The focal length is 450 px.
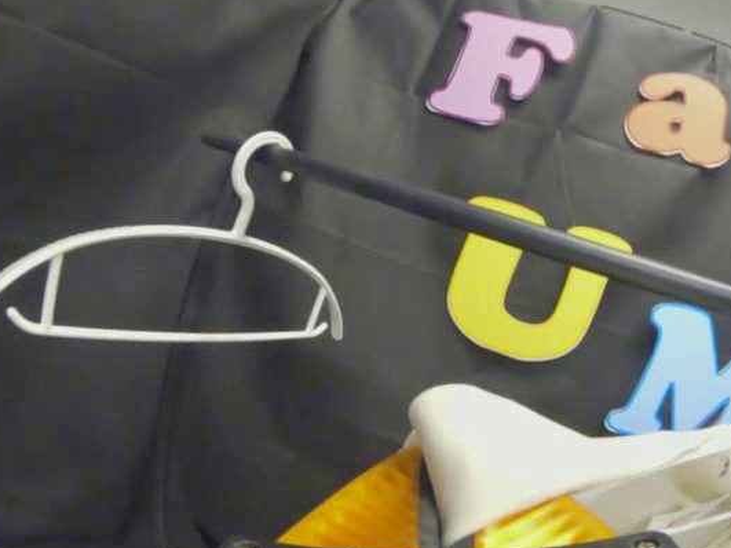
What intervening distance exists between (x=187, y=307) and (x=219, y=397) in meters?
0.250

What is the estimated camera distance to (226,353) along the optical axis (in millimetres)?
980

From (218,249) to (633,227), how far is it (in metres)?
0.888

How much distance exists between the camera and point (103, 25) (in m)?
0.590

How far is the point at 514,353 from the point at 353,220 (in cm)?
43.7

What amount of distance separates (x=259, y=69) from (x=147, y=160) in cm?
35.6

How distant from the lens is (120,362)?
34.48 inches

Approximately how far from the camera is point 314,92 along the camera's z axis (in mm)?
945

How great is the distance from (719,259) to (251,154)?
2.628 feet

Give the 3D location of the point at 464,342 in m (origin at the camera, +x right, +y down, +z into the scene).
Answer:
(0.185, 0.151, 0.816)

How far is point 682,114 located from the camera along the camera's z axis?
2.211ft

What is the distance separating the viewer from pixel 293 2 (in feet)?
2.892

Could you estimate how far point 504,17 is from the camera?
2.802 ft

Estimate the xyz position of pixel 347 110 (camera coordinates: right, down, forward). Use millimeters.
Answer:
(-51, -417, 938)

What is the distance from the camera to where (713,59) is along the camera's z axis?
64.5 centimetres

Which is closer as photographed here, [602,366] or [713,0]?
[602,366]

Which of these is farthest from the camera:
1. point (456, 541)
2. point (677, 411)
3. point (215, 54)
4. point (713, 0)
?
point (713, 0)

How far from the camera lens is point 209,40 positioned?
30.74 inches

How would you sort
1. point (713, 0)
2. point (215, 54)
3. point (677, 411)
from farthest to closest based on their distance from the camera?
point (713, 0) > point (215, 54) > point (677, 411)

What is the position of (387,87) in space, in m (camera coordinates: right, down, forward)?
(0.039, -0.492, 0.943)

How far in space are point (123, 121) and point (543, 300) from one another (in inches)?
35.42

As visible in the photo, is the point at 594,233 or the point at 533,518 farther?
the point at 594,233

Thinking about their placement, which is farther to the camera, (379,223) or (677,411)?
(379,223)
